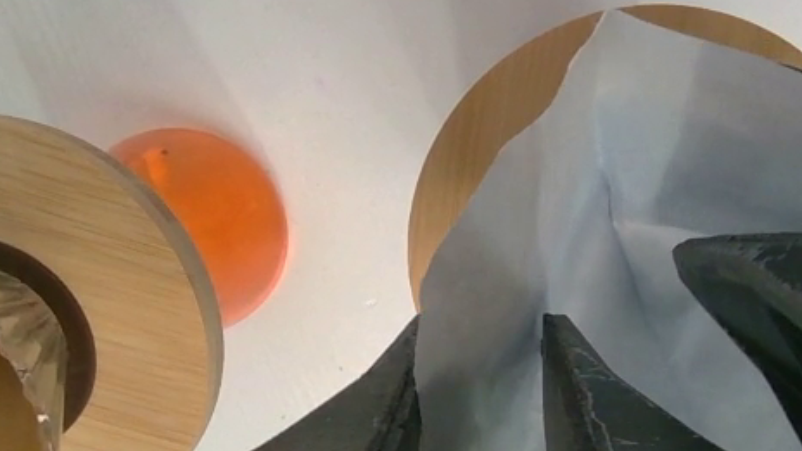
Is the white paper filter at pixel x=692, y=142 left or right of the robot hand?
right
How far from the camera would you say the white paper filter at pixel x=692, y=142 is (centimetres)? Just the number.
14.5
